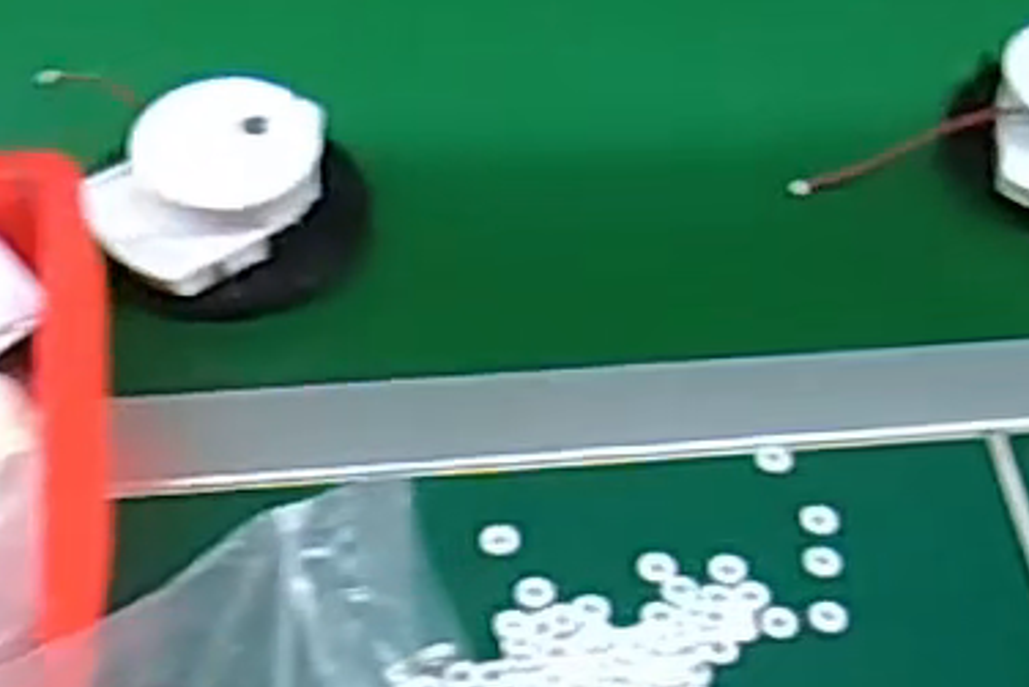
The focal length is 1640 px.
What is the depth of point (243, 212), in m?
0.57
